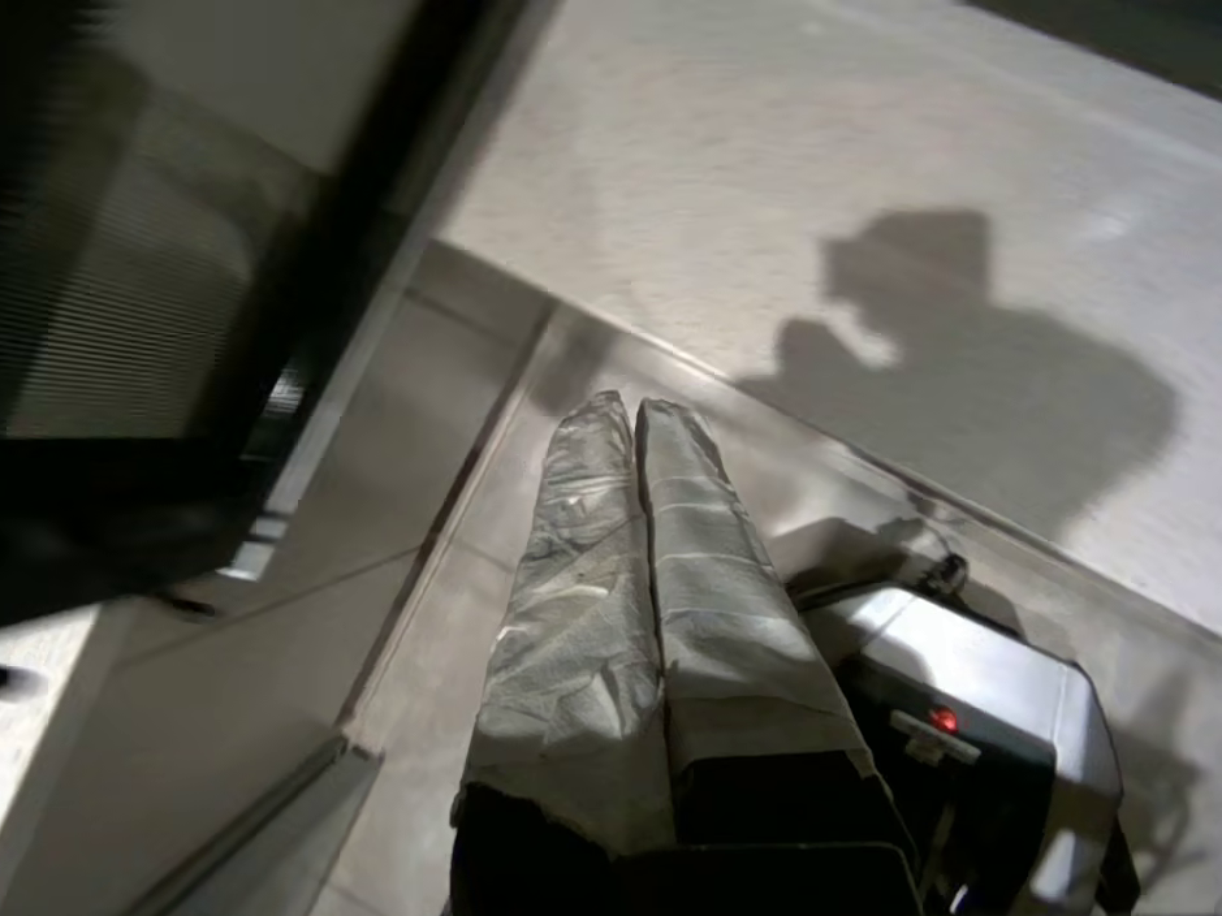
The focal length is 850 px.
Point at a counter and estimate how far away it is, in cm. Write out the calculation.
Pixel: (885, 168)
Edge pixels: (912, 468), (1117, 66)
Apparent size = sqrt((1117 - 912)**2 + (468 - 66)**2) = 451 px
True size ~ 19.4 cm
Depth = focal length * true size / apparent size = 850 * 19.4 / 451 = 36.6 cm
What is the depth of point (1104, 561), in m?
0.381
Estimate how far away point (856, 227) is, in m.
0.390
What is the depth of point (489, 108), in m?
0.406
